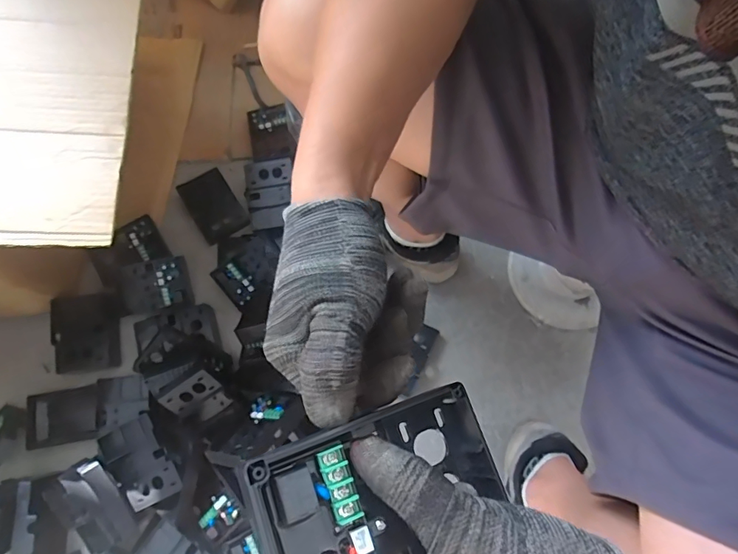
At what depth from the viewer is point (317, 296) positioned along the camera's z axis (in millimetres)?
220

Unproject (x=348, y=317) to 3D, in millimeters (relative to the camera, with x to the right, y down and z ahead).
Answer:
(-10, 19, 217)

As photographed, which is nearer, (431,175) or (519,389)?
(431,175)

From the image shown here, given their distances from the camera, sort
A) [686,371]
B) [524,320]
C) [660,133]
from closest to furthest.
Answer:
[660,133] < [686,371] < [524,320]

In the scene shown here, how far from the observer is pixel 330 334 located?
211 millimetres

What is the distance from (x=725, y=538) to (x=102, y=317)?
810 millimetres

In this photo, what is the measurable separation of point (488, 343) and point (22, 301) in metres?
0.747

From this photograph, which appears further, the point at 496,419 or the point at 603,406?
the point at 496,419

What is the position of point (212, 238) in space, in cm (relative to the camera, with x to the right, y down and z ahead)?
(-28.4, -7.0, 79.1)

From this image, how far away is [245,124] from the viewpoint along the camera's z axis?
0.865 metres

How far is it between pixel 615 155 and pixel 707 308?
0.141 meters

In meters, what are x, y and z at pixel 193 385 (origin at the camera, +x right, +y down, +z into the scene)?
(-0.254, 0.157, 0.629)

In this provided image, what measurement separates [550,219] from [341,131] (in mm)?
283

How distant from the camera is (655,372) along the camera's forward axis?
0.413 meters

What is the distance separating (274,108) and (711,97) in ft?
2.324

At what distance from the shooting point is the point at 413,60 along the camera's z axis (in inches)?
11.55

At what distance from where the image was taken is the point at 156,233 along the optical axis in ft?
2.538

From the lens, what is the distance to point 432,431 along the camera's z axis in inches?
9.85

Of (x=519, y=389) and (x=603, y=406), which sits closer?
(x=603, y=406)

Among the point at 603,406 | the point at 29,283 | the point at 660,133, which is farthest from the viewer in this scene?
the point at 29,283

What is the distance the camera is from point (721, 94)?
0.257 m

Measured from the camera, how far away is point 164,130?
3.007ft

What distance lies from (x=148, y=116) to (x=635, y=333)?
3.042 ft
